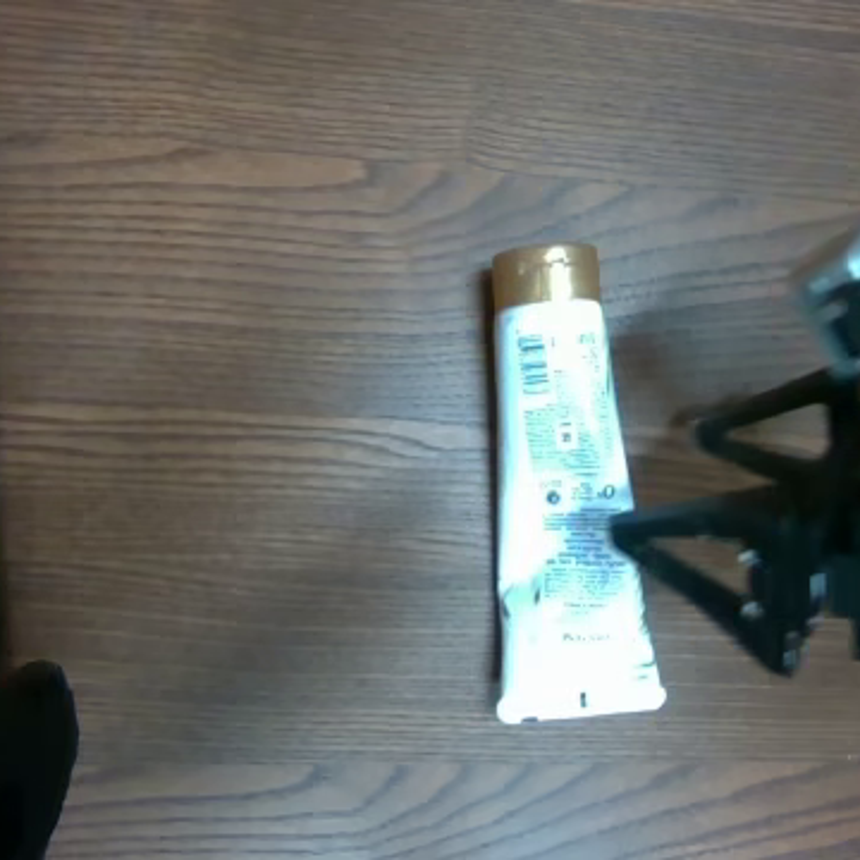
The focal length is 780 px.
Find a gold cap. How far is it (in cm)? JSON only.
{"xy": [543, 273], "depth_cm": 33.1}
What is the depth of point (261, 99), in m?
0.361
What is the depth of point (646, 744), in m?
0.375
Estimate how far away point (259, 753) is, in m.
0.353
